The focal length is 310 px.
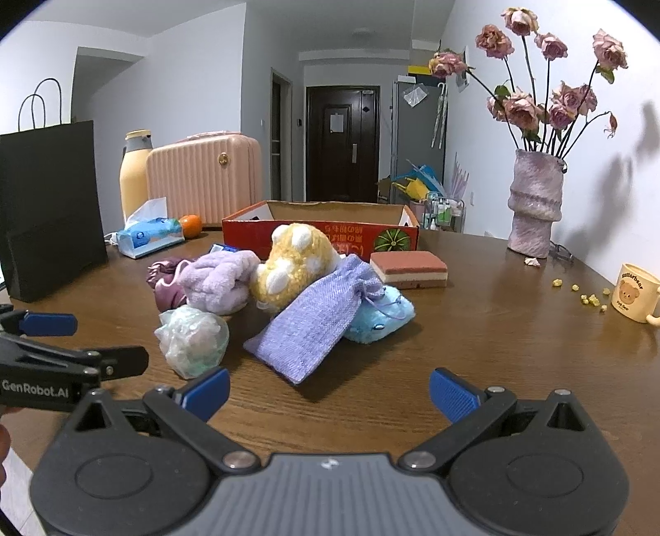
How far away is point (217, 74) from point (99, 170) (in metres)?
2.086

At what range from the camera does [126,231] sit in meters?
0.531

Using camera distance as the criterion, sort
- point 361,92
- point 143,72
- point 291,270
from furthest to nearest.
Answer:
point 361,92 > point 143,72 > point 291,270

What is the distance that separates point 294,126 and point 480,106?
318.9 cm

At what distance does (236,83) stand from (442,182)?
2287 millimetres

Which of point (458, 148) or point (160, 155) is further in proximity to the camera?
point (458, 148)

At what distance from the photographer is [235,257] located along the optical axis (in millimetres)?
274

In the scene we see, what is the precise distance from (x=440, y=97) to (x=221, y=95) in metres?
2.175

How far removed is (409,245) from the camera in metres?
0.466

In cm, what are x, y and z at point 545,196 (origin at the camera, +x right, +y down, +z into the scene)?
(45.9, -21.6, 51.4)

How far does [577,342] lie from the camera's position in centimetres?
28.6

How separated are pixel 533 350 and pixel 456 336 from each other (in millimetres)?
93

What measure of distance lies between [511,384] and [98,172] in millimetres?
4554

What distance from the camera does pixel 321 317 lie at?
252 mm

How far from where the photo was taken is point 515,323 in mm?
332

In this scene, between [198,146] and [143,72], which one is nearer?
[198,146]

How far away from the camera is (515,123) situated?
0.425m

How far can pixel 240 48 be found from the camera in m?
2.158

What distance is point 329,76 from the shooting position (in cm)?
395.8

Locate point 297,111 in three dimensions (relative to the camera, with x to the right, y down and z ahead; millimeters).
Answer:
(-513, -2831, 4030)

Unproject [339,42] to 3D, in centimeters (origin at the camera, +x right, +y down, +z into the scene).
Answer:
(12.4, -364.3, 326.2)

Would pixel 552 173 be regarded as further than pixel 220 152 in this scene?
No

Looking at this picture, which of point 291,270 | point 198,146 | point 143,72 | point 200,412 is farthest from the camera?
point 143,72
